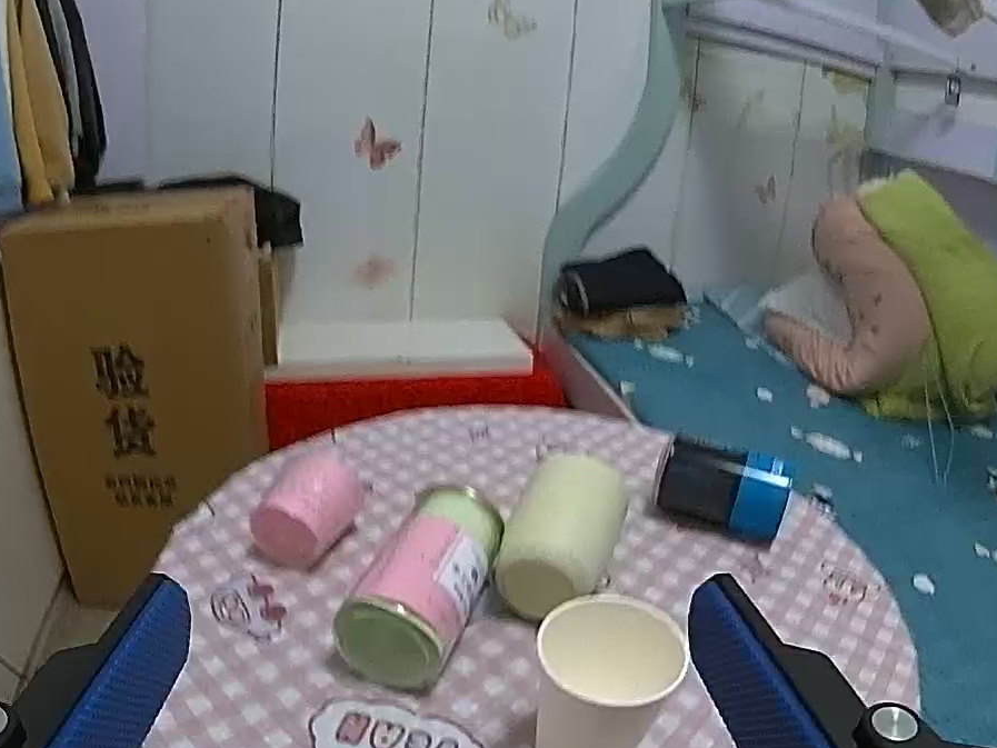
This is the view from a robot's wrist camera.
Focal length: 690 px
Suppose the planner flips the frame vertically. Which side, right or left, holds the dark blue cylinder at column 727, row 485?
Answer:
right
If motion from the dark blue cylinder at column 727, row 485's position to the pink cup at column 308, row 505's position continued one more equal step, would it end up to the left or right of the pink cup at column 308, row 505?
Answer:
left
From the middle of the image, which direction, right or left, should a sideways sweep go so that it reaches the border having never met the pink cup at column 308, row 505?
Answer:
right
